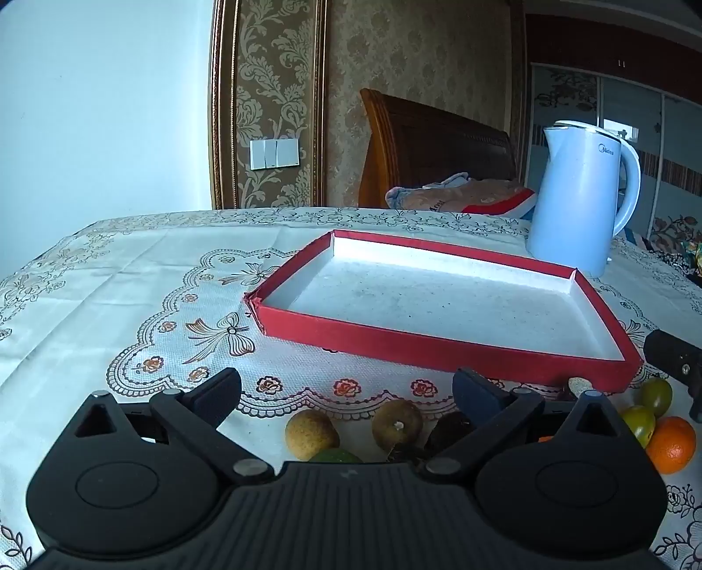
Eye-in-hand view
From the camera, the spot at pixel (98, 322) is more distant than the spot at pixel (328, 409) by 6.4 cm.
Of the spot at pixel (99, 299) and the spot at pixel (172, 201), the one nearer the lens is the spot at pixel (99, 299).
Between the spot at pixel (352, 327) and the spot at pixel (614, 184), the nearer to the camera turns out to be the spot at pixel (352, 327).
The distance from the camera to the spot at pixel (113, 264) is 37.0 cm.
